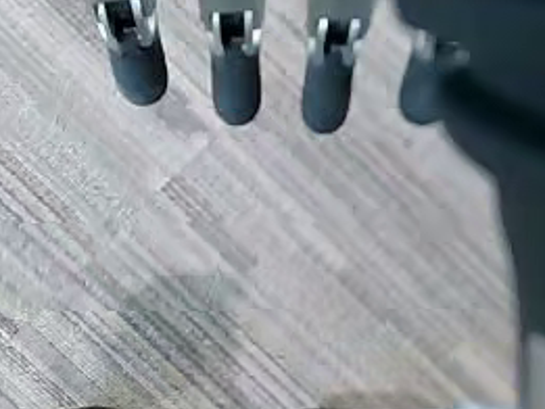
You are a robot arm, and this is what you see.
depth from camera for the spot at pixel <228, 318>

59.9 cm

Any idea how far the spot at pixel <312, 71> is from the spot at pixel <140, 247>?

45.6 cm

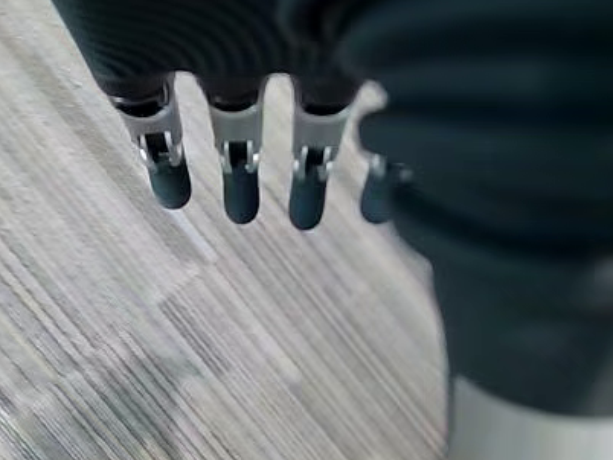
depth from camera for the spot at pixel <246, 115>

15.6 cm

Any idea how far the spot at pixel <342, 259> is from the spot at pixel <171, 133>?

48.6 cm

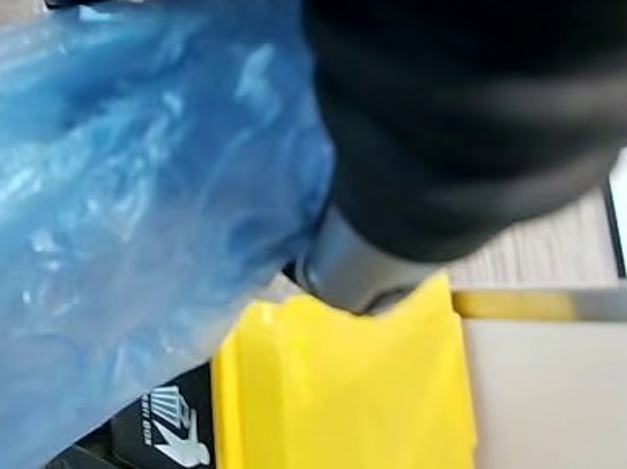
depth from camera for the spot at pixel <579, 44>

5.5 cm

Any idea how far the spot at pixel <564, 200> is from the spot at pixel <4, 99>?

8.9 cm

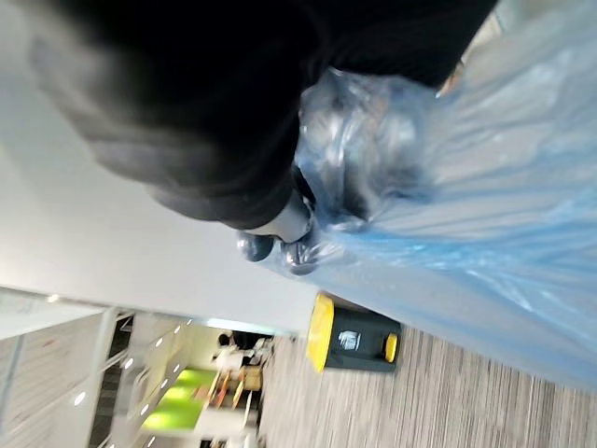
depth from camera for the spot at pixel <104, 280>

120.0 cm

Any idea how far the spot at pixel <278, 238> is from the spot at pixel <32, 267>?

136.0 cm

